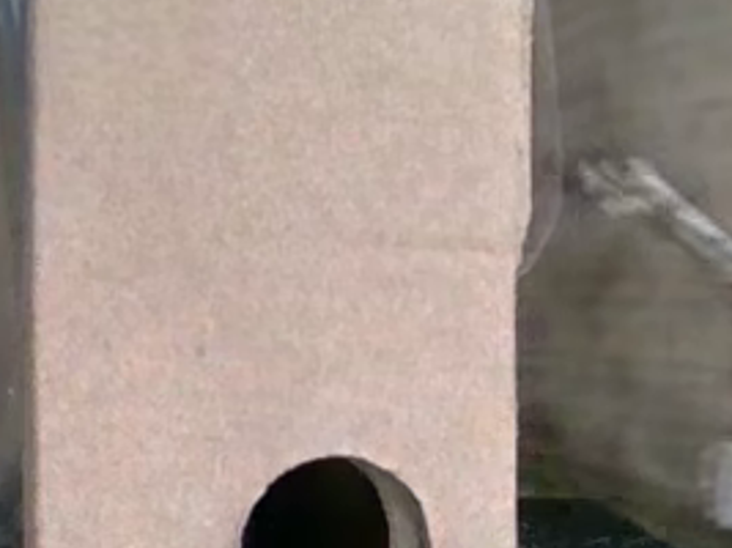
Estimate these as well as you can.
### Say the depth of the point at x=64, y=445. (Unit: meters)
0.107

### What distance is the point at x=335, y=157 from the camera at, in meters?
0.119

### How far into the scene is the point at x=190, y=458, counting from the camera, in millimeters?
111

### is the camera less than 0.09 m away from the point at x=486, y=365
no

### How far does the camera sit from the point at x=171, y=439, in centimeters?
11.1

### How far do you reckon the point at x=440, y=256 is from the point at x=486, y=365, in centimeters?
1.2

